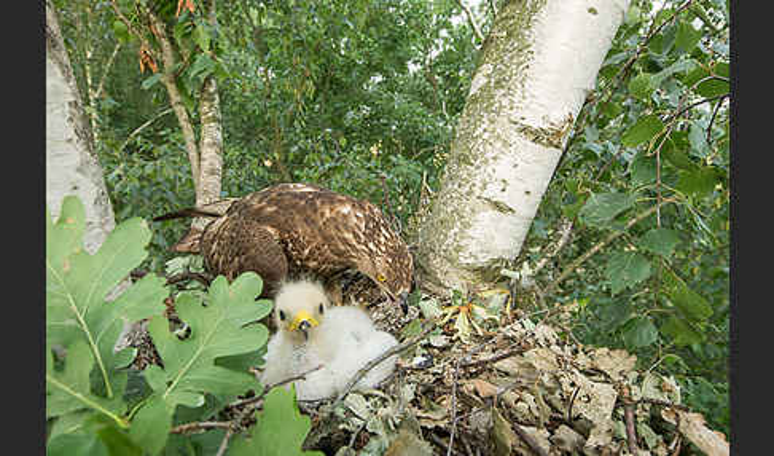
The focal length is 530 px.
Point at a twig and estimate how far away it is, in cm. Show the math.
Pixel: (383, 357)
Opposite edges: (335, 402), (438, 318)
Span in pixels = √((438 - 335)² + (402 - 318)²) = 133 px
True span ≈ 14.1 cm
Distance = focal length × true span / span in pixels = 530 × 14.1 / 133 = 56.2 cm
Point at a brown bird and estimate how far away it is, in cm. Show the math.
Pixel: (300, 238)
Opposite edges: (153, 219), (408, 251)
Span in pixels = √((408 - 153)² + (251 - 219)²) = 257 px
True span ≈ 42.5 cm
Distance = focal length × true span / span in pixels = 530 × 42.5 / 257 = 87.6 cm
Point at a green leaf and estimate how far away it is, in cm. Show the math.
Pixel: (93, 287)
Opposite edges: (78, 200), (110, 396)
Span in pixels = √((110 - 78)² + (396 - 200)²) = 199 px
True span ≈ 13.0 cm
Distance = focal length × true span / span in pixels = 530 × 13.0 / 199 = 34.6 cm
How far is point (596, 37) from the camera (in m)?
0.713
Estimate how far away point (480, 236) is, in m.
0.766
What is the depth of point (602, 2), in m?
0.705
